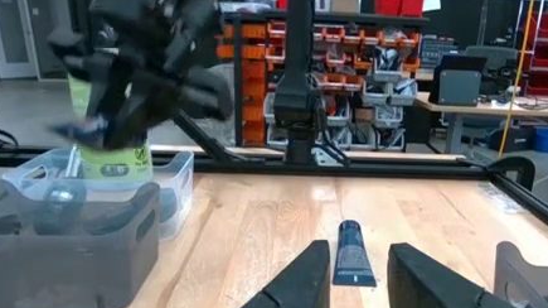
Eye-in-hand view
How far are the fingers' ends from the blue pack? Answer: Approx. 346 mm.
